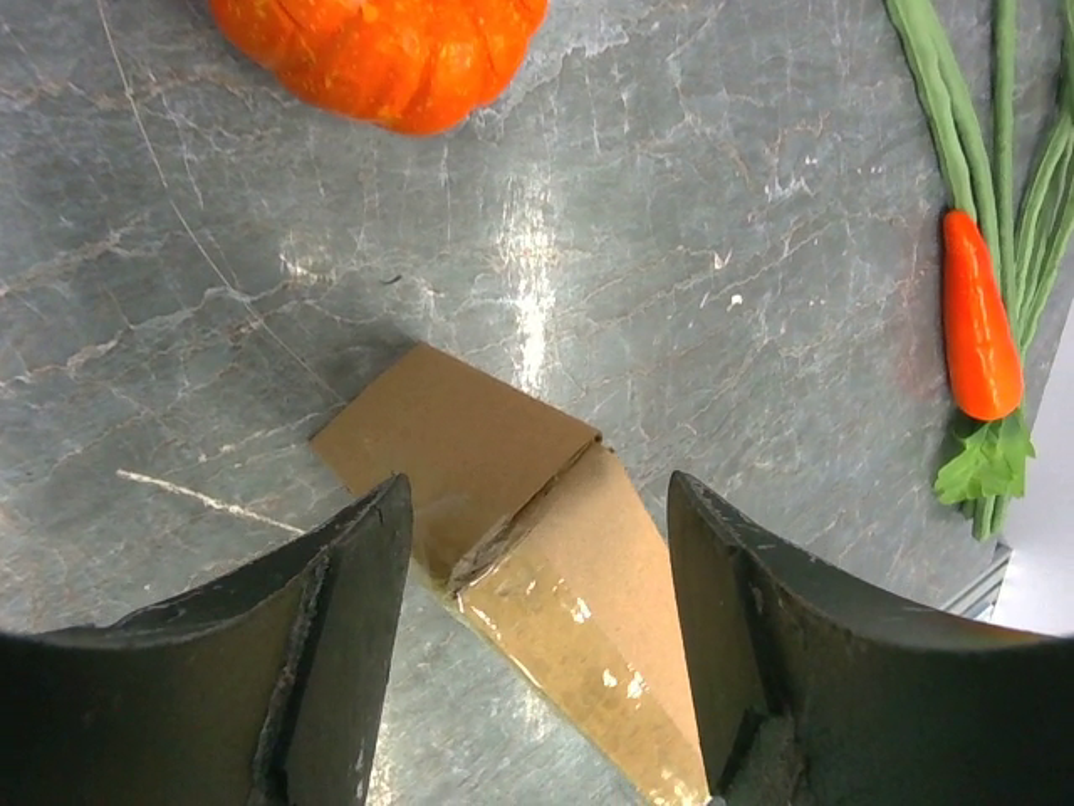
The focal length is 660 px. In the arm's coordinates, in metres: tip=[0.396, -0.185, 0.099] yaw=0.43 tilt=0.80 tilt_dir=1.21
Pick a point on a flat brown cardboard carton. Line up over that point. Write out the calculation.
Flat brown cardboard carton: at (462, 437)
Going straight down, the gripper lands at: (536, 490)
Offset right in the picture ≈ -0.001 m
Offset up in the picture ≈ 0.003 m
Picture right, in the arm's axes = (cos(yaw), sin(yaw)) = (cos(0.43), sin(0.43)) = (0.909, 0.417)
Picture up, in the arm's axes = (-sin(yaw), cos(yaw)) = (-0.417, 0.909)
Move = offset right × picture right + offset up × picture up = -0.001 × (0.909, 0.417) + 0.003 × (-0.417, 0.909) = (-0.002, 0.002) m
Target = tip + move = (0.396, -0.185) + (-0.002, 0.002) = (0.394, -0.183) m
Length of the move = √((-0.002)² + 0.002²) = 0.003 m
Already lined up (within 0.02 m)? 0.003 < 0.02, so yes
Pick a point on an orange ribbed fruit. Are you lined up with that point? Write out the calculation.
Orange ribbed fruit: at (386, 59)
Going straight down, the gripper lands at: (536, 490)
Offset right in the picture ≈ -0.012 m
Offset up in the picture ≈ 0.090 m
Picture right, in the arm's axes = (cos(yaw), sin(yaw)) = (cos(0.43), sin(0.43)) = (0.909, 0.417)
Picture up, in the arm's axes = (-sin(yaw), cos(yaw)) = (-0.417, 0.909)
Move = offset right × picture right + offset up × picture up = -0.012 × (0.909, 0.417) + 0.090 × (-0.417, 0.909) = (-0.048, 0.077) m
Target = tip + move = (0.396, -0.185) + (-0.048, 0.077) = (0.348, -0.108) m
Length of the move = √((-0.048)² + 0.077²) = 0.091 m
Lined up (within 0.02 m)? 0.091 ≥ 0.02, so no
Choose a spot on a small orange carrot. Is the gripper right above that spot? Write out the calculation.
Small orange carrot: at (979, 319)
Going straight down, the gripper lands at: (536, 490)
Offset right in the picture ≈ 0.400 m
Offset up in the picture ≈ -0.024 m, ignoring height (the point only appears above the landing spot because of the viewpoint)
Picture right, in the arm's axes = (cos(yaw), sin(yaw)) = (cos(0.43), sin(0.43)) = (0.909, 0.417)
Picture up, in the arm's axes = (-sin(yaw), cos(yaw)) = (-0.417, 0.909)
Move = offset right × picture right + offset up × picture up = 0.400 × (0.909, 0.417) + (-0.024) × (-0.417, 0.909) = (0.374, 0.145) m
Target = tip + move = (0.396, -0.185) + (0.374, 0.145) = (0.770, -0.040) m
Length of the move = √(0.374² + 0.145²) = 0.401 m
Lined up (within 0.02 m)? 0.401 ≥ 0.02, so no
